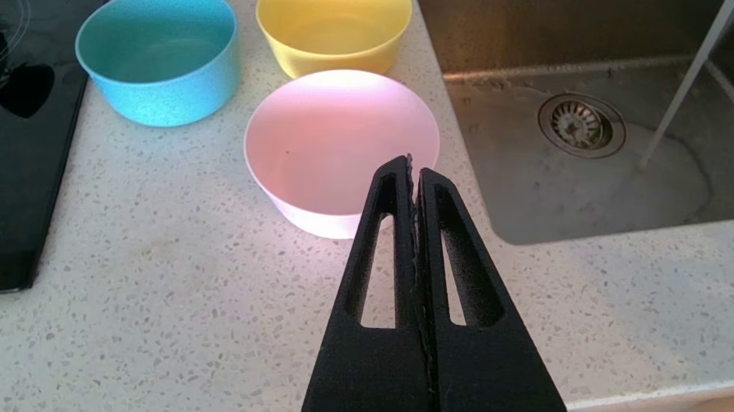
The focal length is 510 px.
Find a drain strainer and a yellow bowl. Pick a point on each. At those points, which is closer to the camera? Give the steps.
Drain strainer: pixel (582, 124), depth ≈ 71.3 cm
Yellow bowl: pixel (332, 13), depth ≈ 45.1 cm
Comparison: 45.1 < 71.3
Answer: yellow bowl
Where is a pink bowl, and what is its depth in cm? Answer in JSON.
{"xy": [339, 120], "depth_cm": 36.9}
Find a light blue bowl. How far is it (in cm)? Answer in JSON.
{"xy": [156, 42], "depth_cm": 41.8}
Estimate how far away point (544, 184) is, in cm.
65.3
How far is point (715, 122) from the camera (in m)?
0.707
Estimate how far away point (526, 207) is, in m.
0.631
